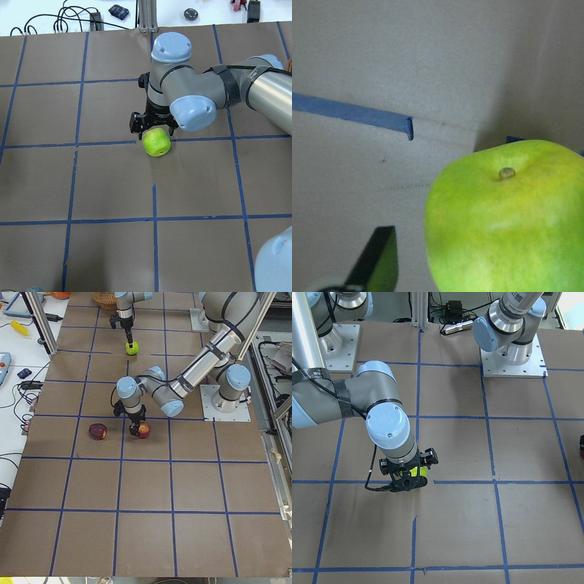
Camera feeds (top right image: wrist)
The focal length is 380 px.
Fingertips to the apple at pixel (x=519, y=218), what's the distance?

Approx. 3.1 cm.

